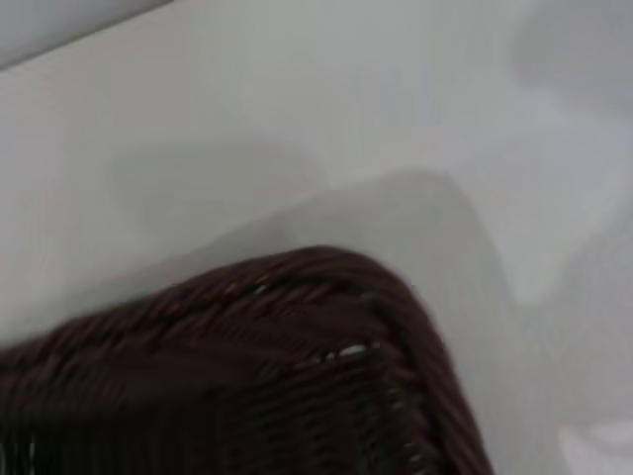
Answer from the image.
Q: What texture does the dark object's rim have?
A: Braided, rope-like weave
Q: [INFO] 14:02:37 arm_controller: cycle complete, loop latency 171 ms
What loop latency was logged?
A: The logged loop latency was 171 ms.
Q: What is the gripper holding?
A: Nothing visible; no gripper in view
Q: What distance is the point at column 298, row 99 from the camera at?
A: Approx. 343 mm.
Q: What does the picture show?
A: A blurry close-up of the rounded corner of a dark brown woven object on a pale surface, with soft shadows around it.
